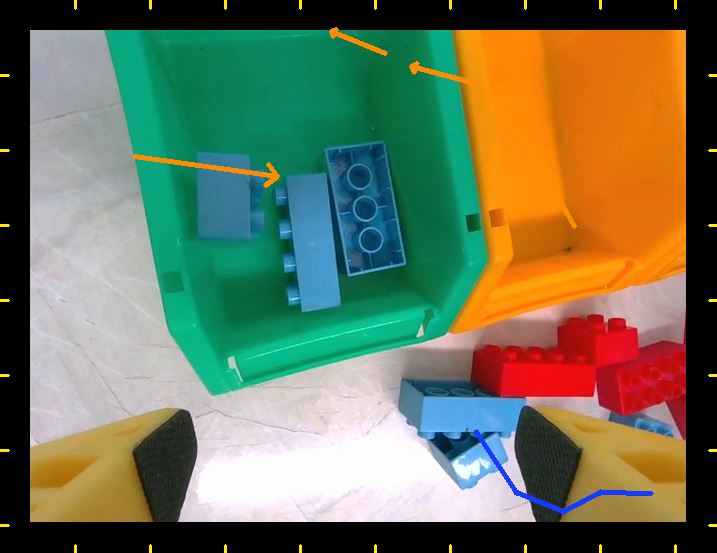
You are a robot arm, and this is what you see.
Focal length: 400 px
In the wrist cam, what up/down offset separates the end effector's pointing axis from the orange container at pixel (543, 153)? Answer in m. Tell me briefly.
Go 0.032 m up.
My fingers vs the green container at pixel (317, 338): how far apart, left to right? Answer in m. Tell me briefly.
Probably 0.016 m to the left.
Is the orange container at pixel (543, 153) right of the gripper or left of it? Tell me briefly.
Right for the orange container at pixel (543, 153).
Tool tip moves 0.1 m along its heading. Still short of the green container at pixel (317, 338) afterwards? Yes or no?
no
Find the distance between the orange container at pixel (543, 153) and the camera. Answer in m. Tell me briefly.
I'd estimate 0.250 m.
